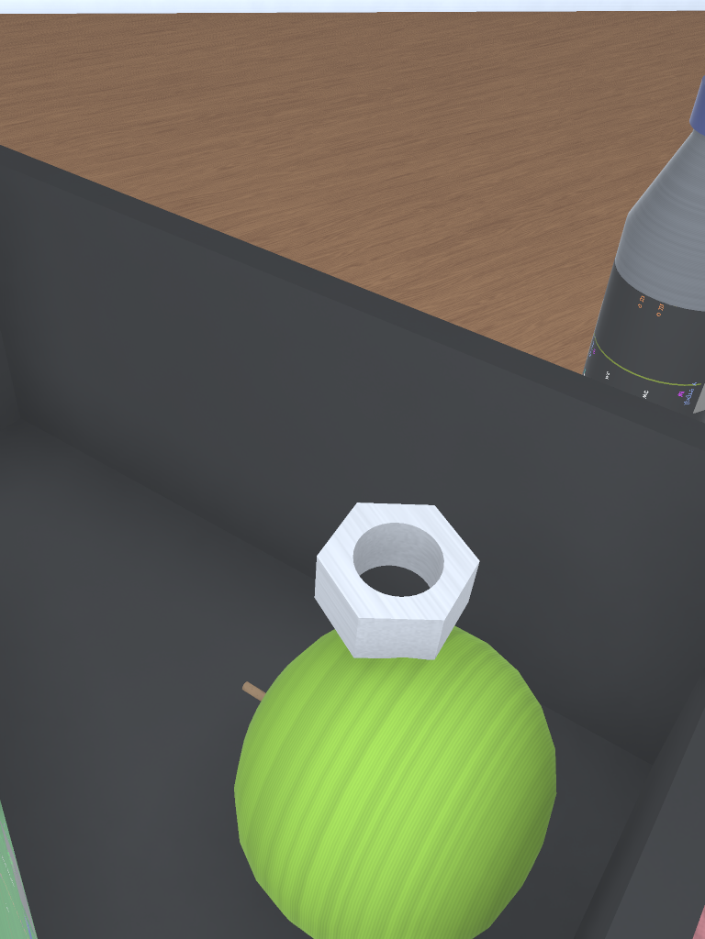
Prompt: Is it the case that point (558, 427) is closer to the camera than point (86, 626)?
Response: yes

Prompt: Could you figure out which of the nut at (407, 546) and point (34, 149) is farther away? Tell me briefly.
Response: Of the nut at (407, 546) and point (34, 149), the one sitting further away is point (34, 149).

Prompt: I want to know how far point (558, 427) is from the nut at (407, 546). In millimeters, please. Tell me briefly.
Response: Point (558, 427) and the nut at (407, 546) are 51 mm apart.

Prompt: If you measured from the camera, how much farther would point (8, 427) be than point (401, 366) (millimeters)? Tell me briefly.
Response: With point (401, 366) set to zero depth, point (8, 427) sits at 131 mm.

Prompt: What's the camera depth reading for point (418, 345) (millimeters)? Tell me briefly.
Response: Looking through the camera, point (418, 345) is about 246 mm away.

